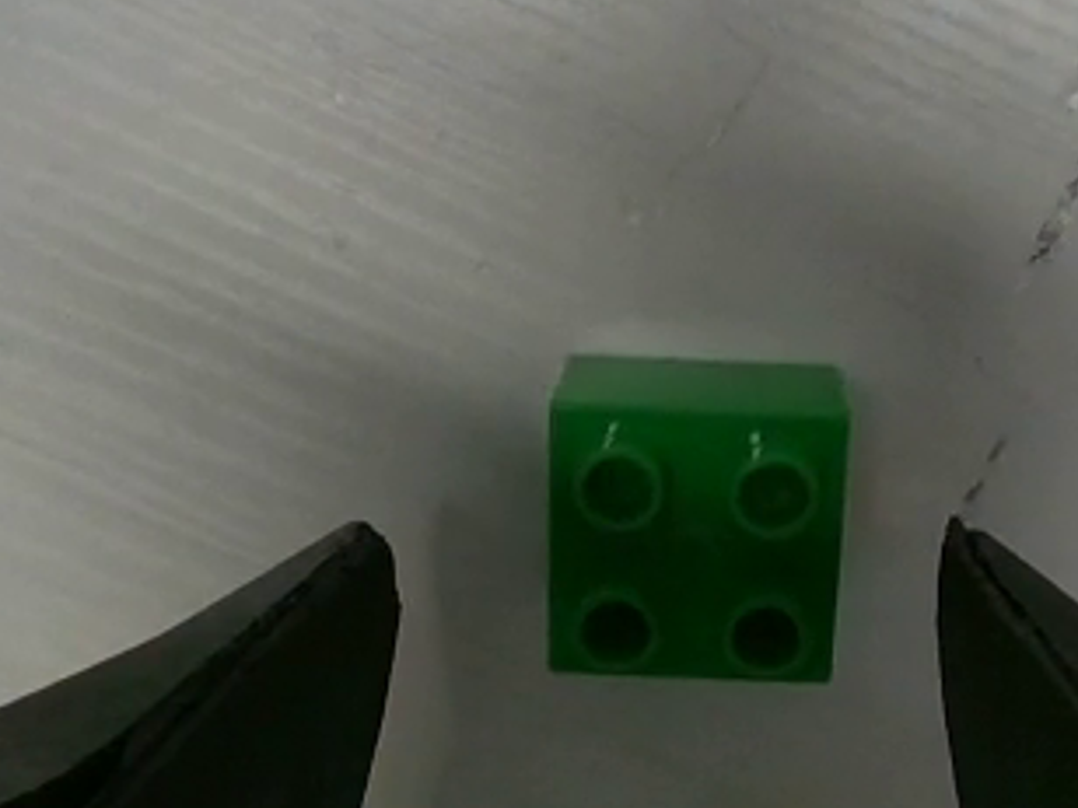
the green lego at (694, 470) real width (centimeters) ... 3.0
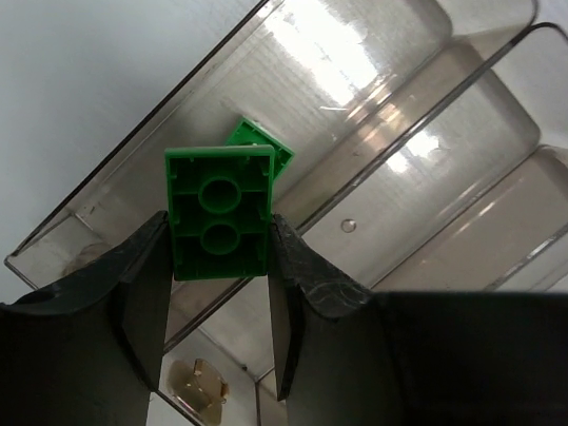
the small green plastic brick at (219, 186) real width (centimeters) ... 3.2
